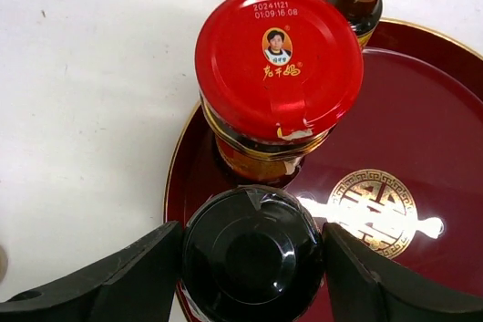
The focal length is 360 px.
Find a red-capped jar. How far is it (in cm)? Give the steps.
Position in the image: (279, 60)
Edge pixels: (216, 135), (331, 5)
Size in pixels = √((331 − 216)² + (135 − 5)²) = 174 px
Actual size ≈ 7.2 cm
Depth = focal length × actual size / size in pixels = 360 × 7.2 / 174 = 14.9 cm
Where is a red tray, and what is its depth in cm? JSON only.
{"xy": [440, 140], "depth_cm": 28.5}
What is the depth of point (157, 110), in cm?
27.1
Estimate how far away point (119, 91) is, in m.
0.271
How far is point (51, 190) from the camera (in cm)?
25.4
